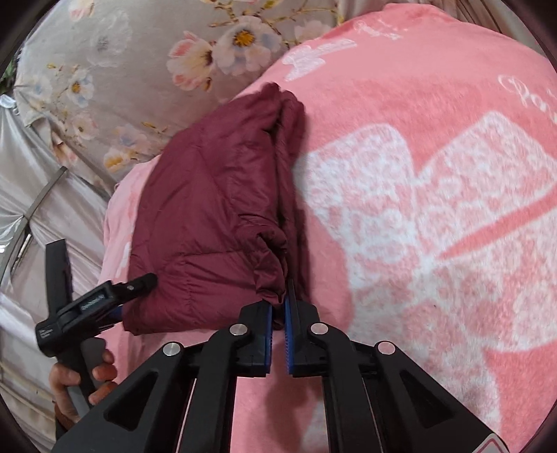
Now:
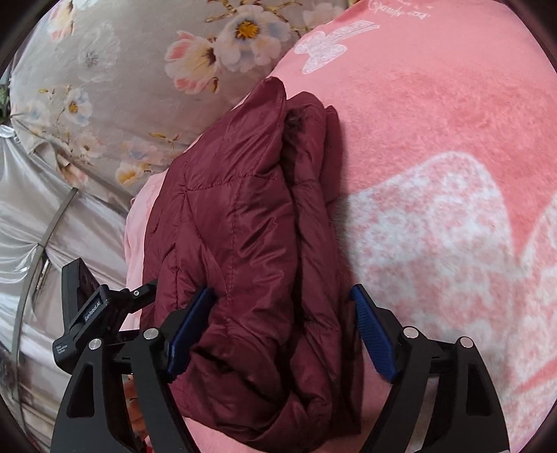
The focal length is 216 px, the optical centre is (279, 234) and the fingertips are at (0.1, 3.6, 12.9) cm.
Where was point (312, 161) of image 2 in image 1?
[284, 131]
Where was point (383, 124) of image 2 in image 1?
[334, 113]
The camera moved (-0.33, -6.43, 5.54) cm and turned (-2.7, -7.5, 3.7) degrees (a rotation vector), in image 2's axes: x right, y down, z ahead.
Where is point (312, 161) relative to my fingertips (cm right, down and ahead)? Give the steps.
Same point in image 1: (284, 131)
Lens distortion: too large to triangulate
Estimated depth ~ 13.3 cm
Right of the camera ~ 2.1 cm
Down from the camera ~ -4.7 cm
From the fingertips = (right, down, depth) - fingertips = (2.1, -4.7, 13.3) - (0.1, 3.6, 12.9) = (2.0, -8.3, 0.4) cm
Between the fingers? no
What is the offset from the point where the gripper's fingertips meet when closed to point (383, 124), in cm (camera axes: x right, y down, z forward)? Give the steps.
Same point in image 1: (334, 113)
Lens distortion: too large to triangulate
Estimated depth ~ 14.6 cm
Right of the camera ~ 8.5 cm
Down from the camera ~ -9.0 cm
From the fingertips = (right, down, depth) - fingertips = (8.5, -9.0, 14.6) - (0.1, 3.6, 12.9) = (8.4, -12.6, 1.7) cm
Between the fingers? no
